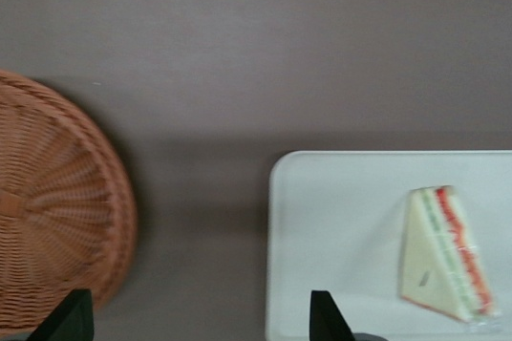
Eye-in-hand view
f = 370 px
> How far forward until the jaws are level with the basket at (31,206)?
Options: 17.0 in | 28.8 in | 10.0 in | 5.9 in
10.0 in
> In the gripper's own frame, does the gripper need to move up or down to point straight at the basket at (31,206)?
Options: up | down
down
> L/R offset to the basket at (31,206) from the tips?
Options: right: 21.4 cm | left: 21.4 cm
left: 21.4 cm
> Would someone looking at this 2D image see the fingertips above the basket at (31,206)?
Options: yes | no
no
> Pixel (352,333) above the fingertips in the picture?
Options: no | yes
no
